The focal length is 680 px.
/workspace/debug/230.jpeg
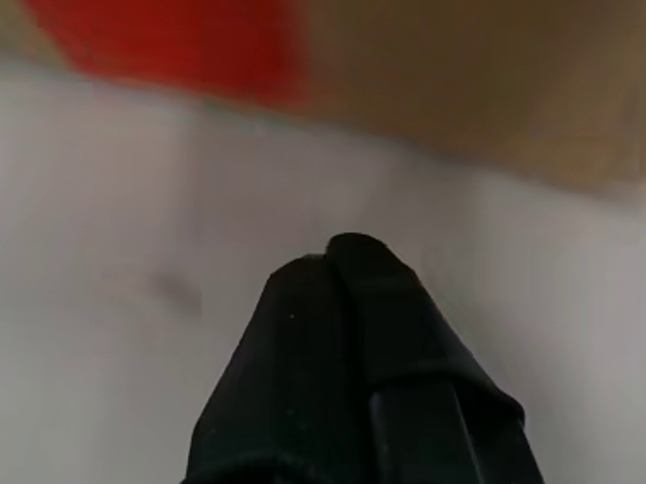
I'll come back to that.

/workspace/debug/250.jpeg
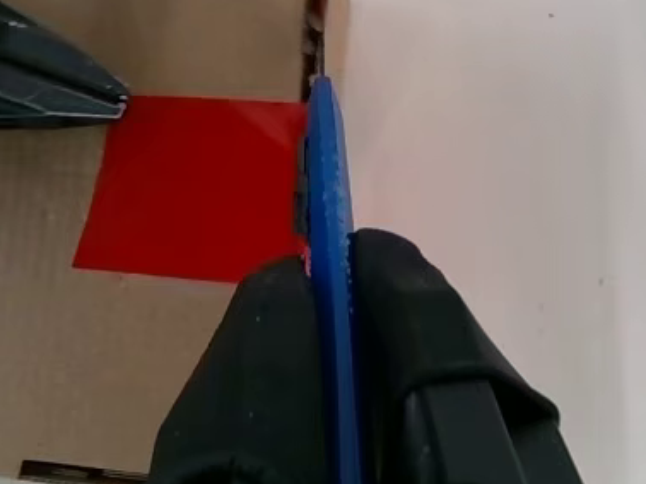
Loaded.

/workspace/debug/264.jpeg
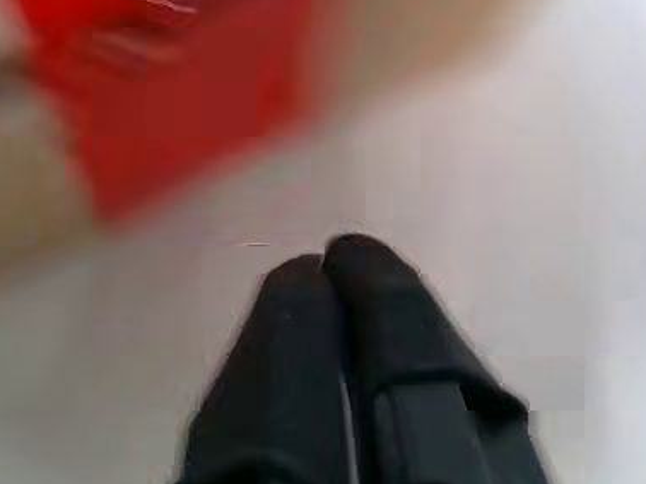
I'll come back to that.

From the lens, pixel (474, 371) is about 6.6 cm away.
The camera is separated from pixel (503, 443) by 6.3 cm.
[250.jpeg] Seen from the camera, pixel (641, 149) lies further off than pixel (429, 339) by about 14.3 cm.
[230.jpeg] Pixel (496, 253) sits 11.3 cm from the camera.
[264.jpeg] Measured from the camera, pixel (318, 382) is 6.6 cm away.
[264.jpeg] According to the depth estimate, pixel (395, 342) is 6.8 cm from the camera.
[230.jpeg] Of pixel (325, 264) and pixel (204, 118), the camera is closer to pixel (325, 264).
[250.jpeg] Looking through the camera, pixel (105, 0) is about 15.0 cm away.
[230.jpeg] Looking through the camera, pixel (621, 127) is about 9.4 cm away.
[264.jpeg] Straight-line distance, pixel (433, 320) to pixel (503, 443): 1.4 cm.
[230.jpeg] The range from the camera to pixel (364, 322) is 6.9 cm.
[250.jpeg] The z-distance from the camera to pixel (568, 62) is 21.4 cm.
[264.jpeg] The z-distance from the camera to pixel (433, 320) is 7.1 cm.
